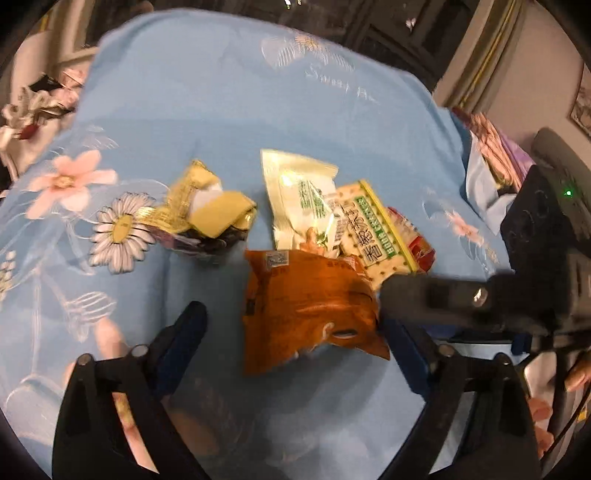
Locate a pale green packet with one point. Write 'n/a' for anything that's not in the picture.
(299,192)

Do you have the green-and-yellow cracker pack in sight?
yep

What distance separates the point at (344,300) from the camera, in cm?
10.6 cm

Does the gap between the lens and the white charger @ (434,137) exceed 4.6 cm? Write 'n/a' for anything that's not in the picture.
n/a

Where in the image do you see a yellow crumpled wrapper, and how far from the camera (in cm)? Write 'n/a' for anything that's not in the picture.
(210,206), 10.8 cm

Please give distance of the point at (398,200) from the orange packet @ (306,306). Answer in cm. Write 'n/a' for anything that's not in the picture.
27.5 cm

